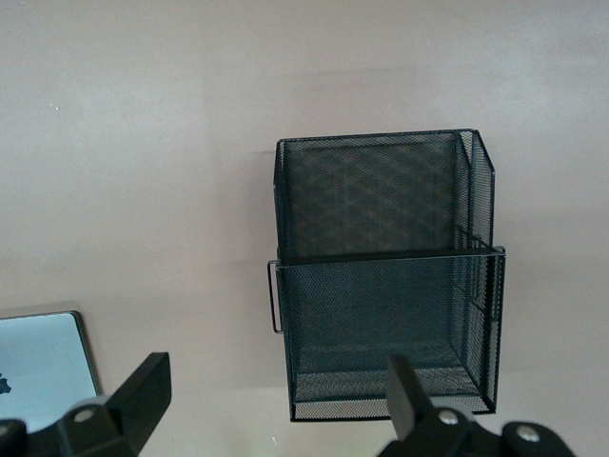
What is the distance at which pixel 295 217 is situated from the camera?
54.0cm

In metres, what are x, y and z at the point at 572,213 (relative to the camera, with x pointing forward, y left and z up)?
(0.533, -0.388, 0.024)

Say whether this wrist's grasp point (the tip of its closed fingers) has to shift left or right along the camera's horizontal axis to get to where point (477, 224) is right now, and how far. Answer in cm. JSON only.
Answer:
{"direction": "right", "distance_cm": 22.2}

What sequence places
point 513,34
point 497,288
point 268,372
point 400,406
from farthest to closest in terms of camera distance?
point 268,372, point 513,34, point 497,288, point 400,406

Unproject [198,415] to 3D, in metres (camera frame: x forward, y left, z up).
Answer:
(0.620, 0.184, -0.315)

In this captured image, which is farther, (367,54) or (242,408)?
(242,408)

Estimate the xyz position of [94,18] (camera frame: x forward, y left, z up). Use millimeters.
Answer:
(491, 286, 285)

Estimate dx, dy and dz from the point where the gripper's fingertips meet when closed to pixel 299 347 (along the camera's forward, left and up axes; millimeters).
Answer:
(399, 1, -119)

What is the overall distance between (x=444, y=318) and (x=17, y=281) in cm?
67.0

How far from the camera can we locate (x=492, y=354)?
0.43 m

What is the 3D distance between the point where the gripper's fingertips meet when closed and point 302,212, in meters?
0.39

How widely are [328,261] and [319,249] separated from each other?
15.8 cm

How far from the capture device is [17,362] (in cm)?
59.6

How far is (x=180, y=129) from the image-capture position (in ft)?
1.71

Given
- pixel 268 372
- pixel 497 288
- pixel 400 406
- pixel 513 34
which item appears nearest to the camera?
pixel 400 406

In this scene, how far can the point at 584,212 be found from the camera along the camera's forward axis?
532mm

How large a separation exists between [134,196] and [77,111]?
140mm

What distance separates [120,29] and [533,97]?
0.57m

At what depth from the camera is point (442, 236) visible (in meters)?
0.54

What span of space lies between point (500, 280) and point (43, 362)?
689 millimetres

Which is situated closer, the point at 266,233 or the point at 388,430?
the point at 266,233

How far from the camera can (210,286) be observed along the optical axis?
1.867 feet

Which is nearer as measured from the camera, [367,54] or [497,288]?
[497,288]

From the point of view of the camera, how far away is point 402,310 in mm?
566

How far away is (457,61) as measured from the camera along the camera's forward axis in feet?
1.62

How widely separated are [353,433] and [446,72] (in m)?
0.58

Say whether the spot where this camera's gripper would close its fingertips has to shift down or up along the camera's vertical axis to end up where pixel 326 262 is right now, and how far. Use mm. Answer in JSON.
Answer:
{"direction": "up", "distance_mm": 26}
